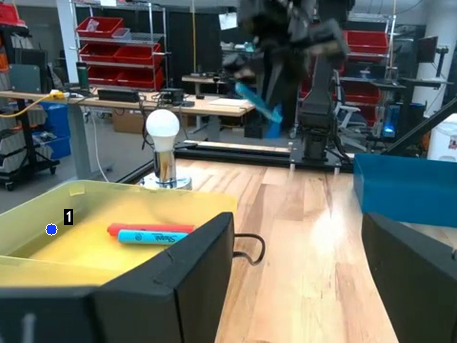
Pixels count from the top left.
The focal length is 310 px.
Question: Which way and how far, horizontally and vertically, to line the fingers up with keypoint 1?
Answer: 12.4 inches to the left, then 6.2 inches down

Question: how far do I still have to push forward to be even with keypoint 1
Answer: 10.7 inches

